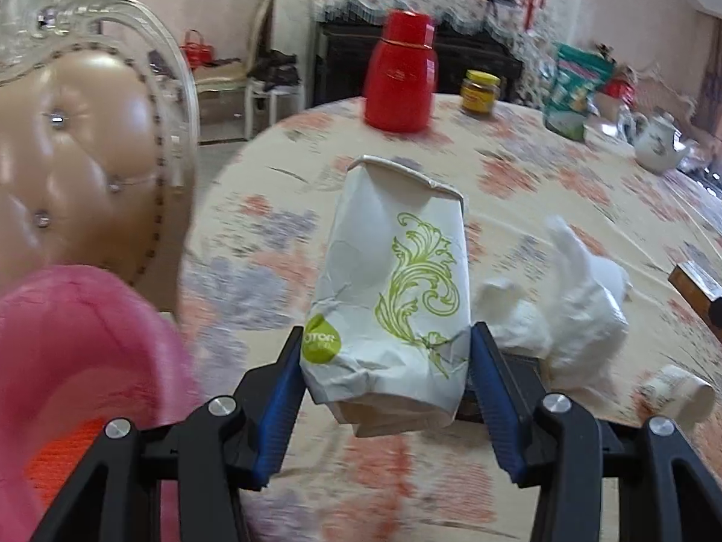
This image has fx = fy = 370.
Subtracting the camera distance of the white paper cup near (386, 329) from that of the yellow-lidded jar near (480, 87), is the result negative or positive?
A. positive B. negative

A

Does the yellow-lidded jar fail to be nearer the lens than the white paper cup?
A. yes B. no

A

